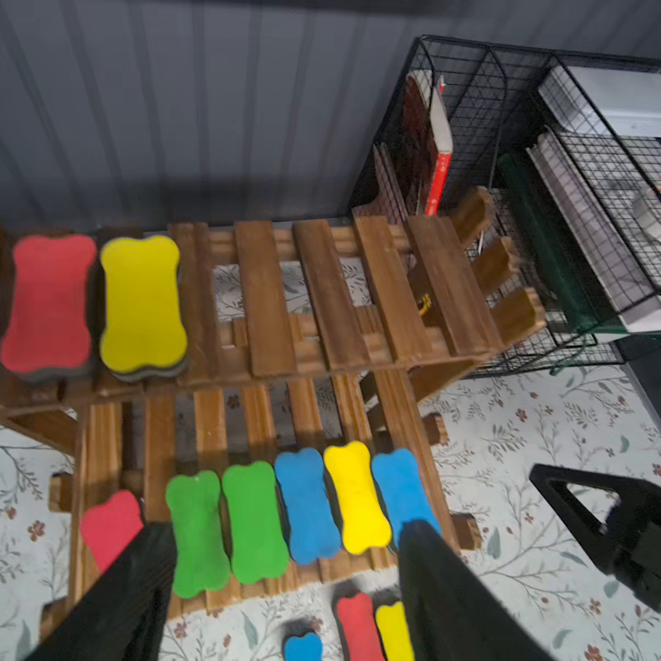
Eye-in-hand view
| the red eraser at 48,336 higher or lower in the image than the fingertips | higher |
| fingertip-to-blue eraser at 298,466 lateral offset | 13 mm right |
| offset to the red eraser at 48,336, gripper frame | 107 mm left, 9 mm up and 89 mm forward |
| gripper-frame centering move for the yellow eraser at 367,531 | 63 mm right and 156 mm down |
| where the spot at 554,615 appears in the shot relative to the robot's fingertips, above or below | below |
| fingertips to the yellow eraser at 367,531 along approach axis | 116 mm |
